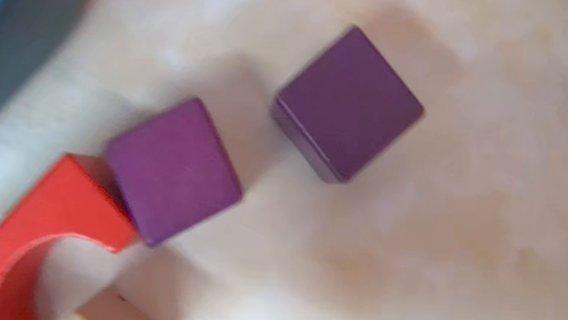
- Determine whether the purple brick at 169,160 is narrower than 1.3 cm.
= No
